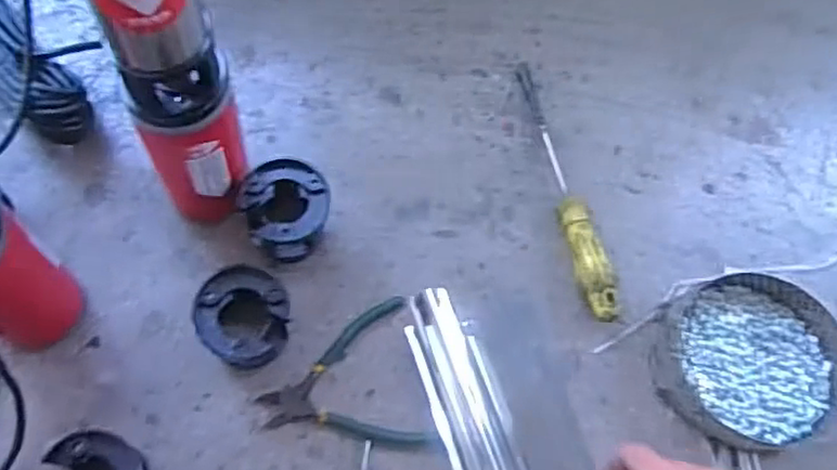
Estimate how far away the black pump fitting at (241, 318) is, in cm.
56.3
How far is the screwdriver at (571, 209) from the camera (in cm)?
62.6
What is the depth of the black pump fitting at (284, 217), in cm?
59.2
